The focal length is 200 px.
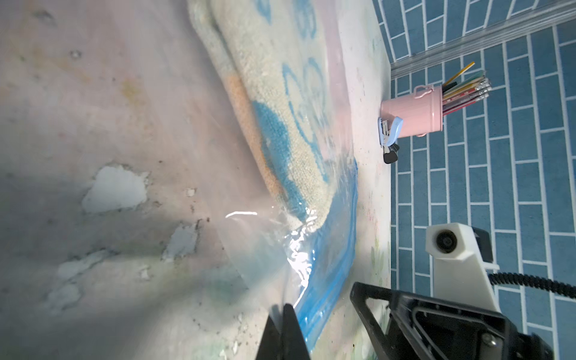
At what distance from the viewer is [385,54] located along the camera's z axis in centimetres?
55.2

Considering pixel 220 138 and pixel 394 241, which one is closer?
pixel 220 138

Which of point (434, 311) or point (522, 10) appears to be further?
point (522, 10)

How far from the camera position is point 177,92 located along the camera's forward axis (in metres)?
0.098

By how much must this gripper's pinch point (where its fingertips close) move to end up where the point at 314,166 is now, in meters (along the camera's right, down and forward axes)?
(0.023, -0.068, 0.049)

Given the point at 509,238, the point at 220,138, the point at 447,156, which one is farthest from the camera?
the point at 447,156

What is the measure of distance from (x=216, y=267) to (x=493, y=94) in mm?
767

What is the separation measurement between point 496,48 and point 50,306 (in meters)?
0.882

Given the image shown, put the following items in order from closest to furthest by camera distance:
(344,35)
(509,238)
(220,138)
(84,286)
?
1. (84,286)
2. (220,138)
3. (344,35)
4. (509,238)

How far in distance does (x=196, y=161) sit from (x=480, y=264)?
9.14 inches

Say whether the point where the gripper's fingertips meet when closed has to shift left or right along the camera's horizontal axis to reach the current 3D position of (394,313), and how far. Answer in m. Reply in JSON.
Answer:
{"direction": "right", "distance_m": 0.093}

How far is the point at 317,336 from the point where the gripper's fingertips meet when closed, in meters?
0.141

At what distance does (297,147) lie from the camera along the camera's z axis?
0.126 metres

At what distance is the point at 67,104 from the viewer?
70 mm

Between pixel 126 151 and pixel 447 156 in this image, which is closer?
pixel 126 151

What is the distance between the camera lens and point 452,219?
541mm

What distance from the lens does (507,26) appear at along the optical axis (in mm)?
506

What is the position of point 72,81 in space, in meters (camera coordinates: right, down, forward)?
(-0.074, -0.037, 0.071)

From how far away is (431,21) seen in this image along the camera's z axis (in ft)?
1.684

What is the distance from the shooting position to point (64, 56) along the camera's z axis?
0.229ft

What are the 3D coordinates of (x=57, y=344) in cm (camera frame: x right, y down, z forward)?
(-7.5, 4.7, 6.7)

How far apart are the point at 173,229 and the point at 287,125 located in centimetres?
8.0

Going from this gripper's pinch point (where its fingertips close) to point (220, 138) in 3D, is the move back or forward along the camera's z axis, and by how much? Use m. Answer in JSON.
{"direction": "forward", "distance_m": 0.020}

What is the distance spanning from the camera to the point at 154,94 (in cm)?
9.1

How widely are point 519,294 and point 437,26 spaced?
63.7 cm

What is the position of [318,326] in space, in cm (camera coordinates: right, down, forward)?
(3.7, 12.7, 20.5)

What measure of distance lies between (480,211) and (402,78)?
433 millimetres
